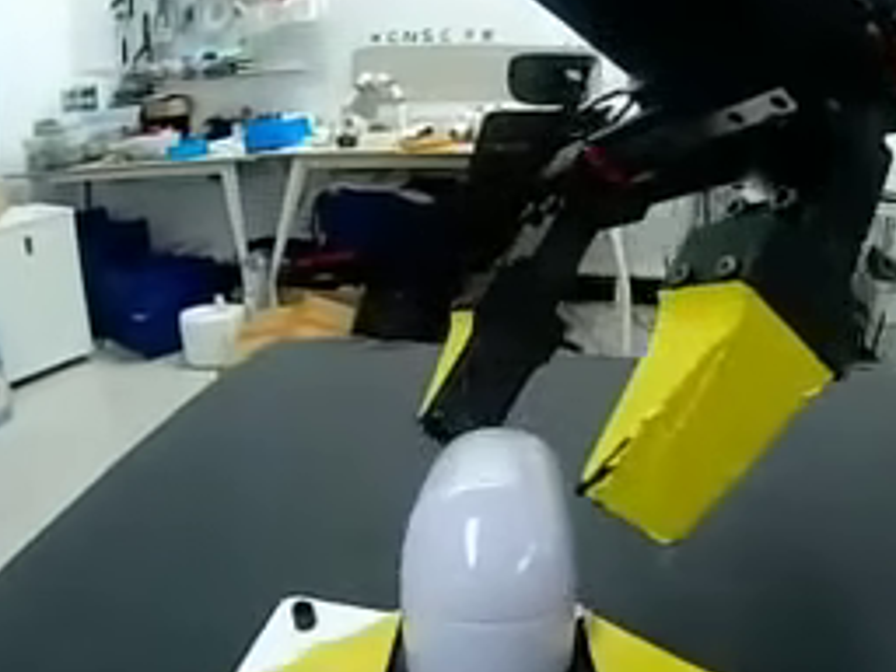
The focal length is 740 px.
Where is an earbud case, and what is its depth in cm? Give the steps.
Location: (488, 575)
Edge pixels: (400, 610), (575, 610)
Size in pixels = 575 - 400 = 175 px
True size ≈ 2.2 cm
Distance = focal length * true size / size in pixels = 740 * 2.2 / 175 = 9.3 cm
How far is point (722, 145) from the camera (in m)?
0.173
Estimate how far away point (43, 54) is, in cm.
297.1
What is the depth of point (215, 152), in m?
2.714
